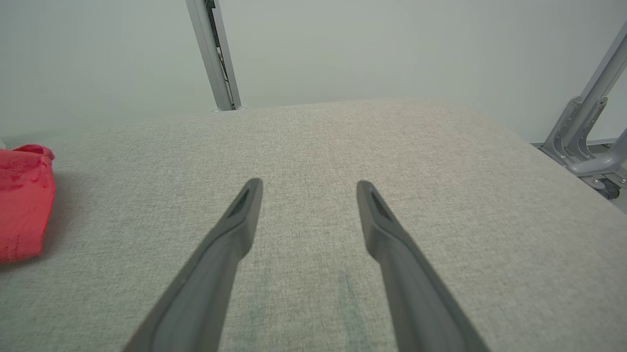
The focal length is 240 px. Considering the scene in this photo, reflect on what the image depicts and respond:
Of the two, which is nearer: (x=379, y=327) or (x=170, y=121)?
(x=379, y=327)

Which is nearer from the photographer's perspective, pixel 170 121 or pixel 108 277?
pixel 108 277

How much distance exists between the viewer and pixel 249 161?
22.9 cm

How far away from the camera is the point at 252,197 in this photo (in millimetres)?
92

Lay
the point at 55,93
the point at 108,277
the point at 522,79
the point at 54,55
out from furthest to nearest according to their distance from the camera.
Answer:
the point at 522,79
the point at 55,93
the point at 54,55
the point at 108,277

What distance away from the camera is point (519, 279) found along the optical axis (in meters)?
0.14

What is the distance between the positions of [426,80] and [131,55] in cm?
70.9

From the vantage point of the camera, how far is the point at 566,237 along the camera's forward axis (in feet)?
0.52

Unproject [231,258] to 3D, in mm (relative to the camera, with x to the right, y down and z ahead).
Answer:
(-25, 26, 73)

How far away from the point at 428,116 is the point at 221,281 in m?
0.31

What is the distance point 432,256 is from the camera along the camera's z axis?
0.15 meters

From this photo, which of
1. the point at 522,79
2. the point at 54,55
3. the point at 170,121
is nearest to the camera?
the point at 170,121

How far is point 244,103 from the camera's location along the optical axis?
618 millimetres

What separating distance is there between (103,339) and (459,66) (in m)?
0.77

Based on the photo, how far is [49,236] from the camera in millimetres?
164

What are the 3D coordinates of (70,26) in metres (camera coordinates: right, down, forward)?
(-0.514, -0.311, 0.475)

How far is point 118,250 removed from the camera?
155 millimetres

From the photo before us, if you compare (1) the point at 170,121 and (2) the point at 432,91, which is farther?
(2) the point at 432,91

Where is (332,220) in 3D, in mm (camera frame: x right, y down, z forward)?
(14, 34, 172)

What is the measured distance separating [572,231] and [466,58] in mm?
575

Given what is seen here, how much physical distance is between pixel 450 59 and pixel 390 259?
2.234 ft

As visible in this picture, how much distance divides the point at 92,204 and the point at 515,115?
964 millimetres

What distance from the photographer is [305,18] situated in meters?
0.51
